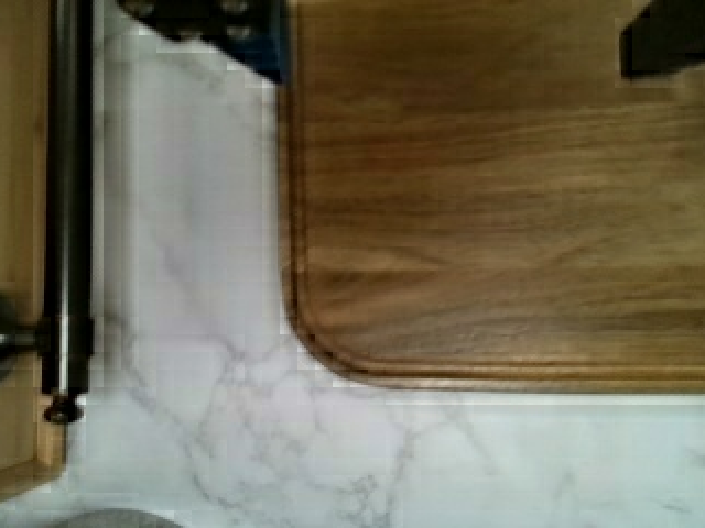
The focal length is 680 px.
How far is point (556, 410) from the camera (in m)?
0.36
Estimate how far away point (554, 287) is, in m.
0.36
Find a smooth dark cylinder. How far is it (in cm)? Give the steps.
Location: (64, 324)
Opposite edges: (47, 202), (91, 202)
Size in pixels = 91 - 47 = 44 px
Real size ~ 2.0 cm
Depth = focal length * real size / size in pixels = 680 * 2.0 / 44 = 30.9 cm
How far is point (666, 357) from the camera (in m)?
0.35
